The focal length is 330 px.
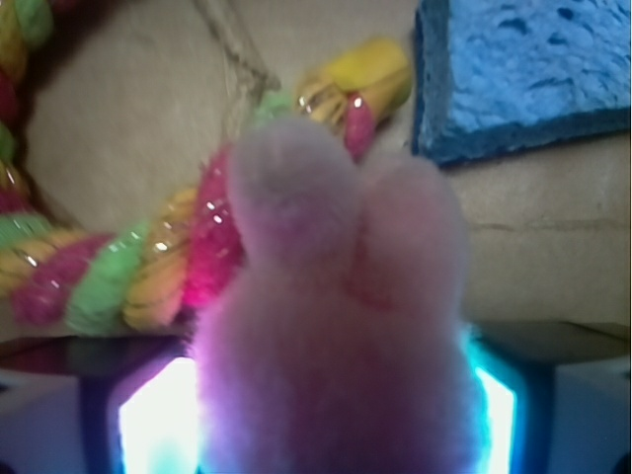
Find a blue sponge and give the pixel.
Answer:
[523,80]

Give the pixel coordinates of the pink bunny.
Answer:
[336,327]

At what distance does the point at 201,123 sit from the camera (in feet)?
0.36
